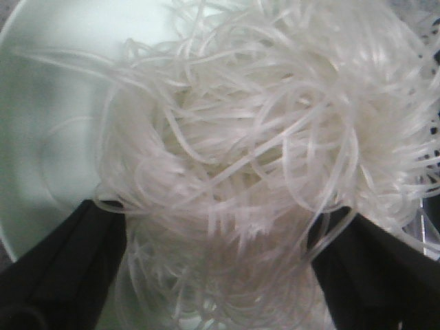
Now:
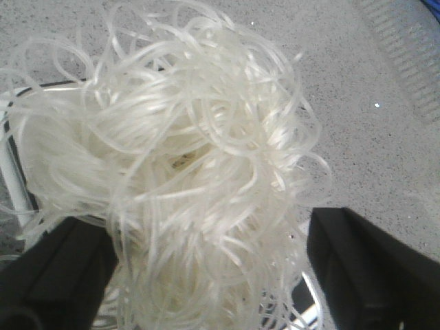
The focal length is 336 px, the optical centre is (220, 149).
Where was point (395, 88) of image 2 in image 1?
out of view
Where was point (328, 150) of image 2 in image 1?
out of view
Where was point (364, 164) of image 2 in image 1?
out of view
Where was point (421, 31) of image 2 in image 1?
out of view
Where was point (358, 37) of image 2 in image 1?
out of view
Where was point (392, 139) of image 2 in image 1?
out of view
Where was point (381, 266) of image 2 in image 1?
on the gripper
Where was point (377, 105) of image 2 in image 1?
out of view
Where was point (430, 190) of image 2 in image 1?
out of view
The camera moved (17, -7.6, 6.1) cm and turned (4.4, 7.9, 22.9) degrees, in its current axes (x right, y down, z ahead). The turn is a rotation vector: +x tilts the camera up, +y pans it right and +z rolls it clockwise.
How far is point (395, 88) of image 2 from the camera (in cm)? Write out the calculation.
Same point in image 1: out of view, so can't triangulate
Depth ≈ 43.3 cm
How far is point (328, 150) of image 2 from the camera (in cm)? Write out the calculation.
Same point in image 1: out of view, so can't triangulate
Depth ≈ 32.6 cm
